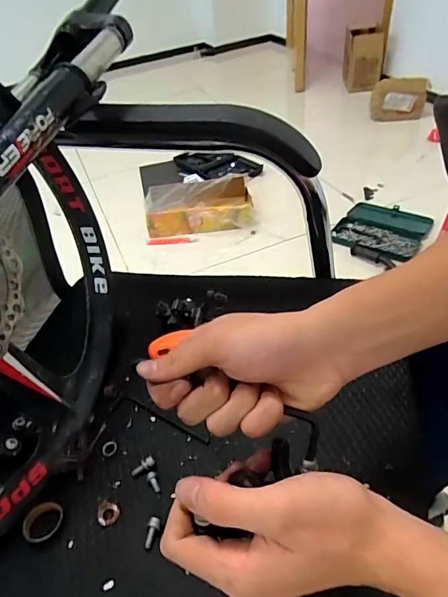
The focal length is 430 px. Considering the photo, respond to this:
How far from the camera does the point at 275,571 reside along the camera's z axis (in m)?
0.206

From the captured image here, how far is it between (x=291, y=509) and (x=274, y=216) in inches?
55.31

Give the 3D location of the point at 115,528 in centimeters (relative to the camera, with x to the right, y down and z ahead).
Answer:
(-8.8, 18.7, 34.4)

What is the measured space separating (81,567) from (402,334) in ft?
0.962

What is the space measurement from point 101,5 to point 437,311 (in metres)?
0.548

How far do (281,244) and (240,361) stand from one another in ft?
3.786

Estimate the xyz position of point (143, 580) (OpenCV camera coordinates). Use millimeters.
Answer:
(-60, 209, 313)

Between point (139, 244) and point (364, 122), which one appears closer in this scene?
point (139, 244)

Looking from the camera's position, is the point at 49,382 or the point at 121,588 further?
the point at 49,382

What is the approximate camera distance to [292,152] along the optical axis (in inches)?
16.95

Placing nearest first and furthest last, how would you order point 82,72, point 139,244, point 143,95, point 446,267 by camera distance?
point 446,267
point 82,72
point 139,244
point 143,95

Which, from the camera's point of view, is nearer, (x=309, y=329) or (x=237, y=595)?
(x=237, y=595)

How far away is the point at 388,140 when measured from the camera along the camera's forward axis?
184.0 centimetres

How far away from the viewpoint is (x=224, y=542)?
224mm

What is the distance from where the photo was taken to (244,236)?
4.579 ft

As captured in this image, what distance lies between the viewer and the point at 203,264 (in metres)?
1.365

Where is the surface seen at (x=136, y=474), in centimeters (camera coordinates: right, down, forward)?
(-7.7, 15.6, 37.6)

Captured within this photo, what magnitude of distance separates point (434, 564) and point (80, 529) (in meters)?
0.266

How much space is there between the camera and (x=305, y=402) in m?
0.265

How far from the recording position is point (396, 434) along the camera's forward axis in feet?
1.251

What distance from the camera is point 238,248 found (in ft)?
4.527

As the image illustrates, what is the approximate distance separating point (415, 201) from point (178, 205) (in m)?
0.780

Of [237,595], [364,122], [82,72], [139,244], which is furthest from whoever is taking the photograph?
[364,122]
